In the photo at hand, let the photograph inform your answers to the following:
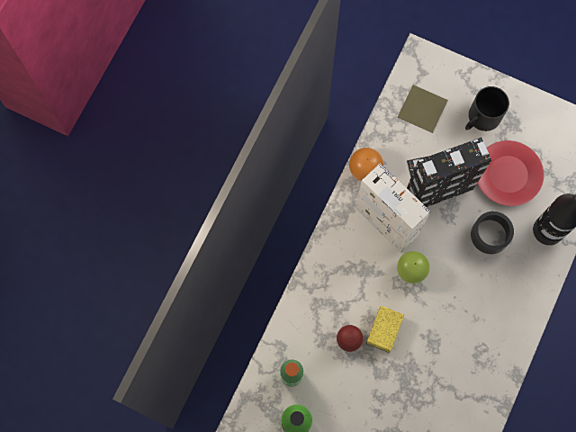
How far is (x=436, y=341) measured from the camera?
2.363m

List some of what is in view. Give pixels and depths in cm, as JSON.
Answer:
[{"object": "tile", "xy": [422, 108], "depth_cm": 251.2}]

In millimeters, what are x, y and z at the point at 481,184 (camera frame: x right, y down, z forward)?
(471, -78, 2449)

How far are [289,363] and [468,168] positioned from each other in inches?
23.08

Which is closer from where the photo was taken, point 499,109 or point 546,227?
point 546,227

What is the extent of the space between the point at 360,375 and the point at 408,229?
14.84 inches

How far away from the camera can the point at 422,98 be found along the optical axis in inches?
99.17

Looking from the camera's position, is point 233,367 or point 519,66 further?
point 519,66

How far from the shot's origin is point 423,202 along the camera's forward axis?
2.380 metres

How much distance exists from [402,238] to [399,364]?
0.296m

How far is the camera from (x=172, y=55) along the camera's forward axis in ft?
11.464

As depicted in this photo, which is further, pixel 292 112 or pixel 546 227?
pixel 292 112

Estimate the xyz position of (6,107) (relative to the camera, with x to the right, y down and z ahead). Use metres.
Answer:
(-0.962, -0.371, 3.434)

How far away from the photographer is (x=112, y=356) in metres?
3.222

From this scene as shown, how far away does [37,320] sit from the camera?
325.2cm

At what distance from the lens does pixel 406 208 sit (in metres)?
2.210

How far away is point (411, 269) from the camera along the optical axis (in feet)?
7.668

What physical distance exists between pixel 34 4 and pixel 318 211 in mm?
1148
